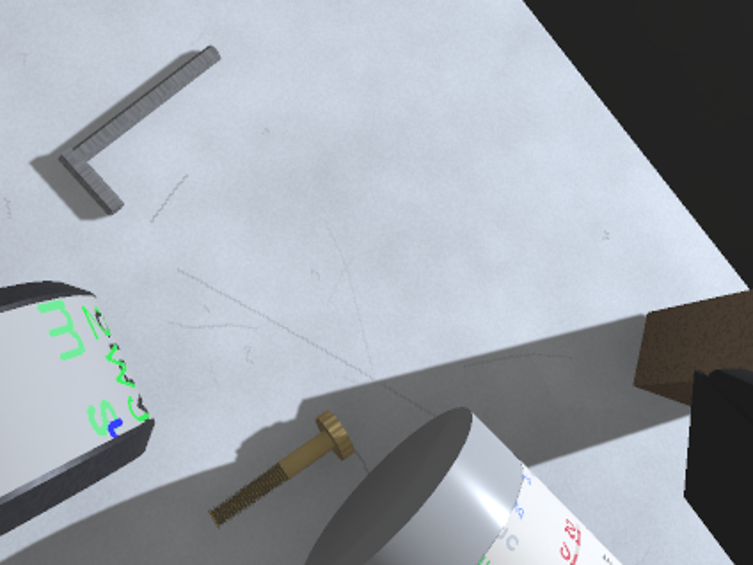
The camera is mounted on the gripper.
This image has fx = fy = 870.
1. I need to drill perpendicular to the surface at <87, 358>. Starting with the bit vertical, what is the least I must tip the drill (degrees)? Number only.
61
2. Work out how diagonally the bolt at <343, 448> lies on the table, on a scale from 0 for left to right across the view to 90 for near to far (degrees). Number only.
34
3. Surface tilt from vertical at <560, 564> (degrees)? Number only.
63
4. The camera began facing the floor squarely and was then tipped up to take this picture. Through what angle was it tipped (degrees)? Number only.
18
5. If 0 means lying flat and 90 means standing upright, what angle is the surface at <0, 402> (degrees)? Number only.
34
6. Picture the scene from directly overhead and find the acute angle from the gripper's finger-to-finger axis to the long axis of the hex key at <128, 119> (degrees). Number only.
43
